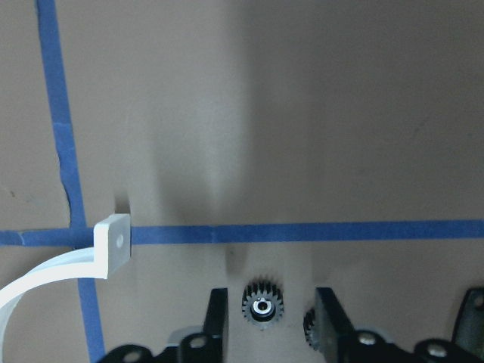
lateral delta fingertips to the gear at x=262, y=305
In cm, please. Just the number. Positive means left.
0.2
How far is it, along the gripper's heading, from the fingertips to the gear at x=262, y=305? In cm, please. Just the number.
2.9
